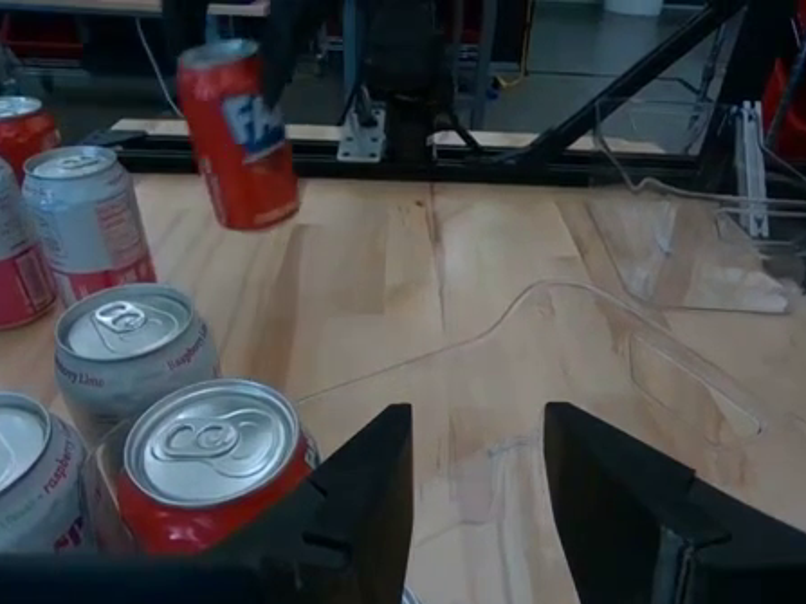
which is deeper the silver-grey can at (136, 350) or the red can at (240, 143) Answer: The red can
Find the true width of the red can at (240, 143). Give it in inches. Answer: Roughly 2.5 in
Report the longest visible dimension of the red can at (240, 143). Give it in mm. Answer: Roughly 123 mm
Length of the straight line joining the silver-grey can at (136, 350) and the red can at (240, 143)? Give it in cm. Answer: Roughly 20.0 cm
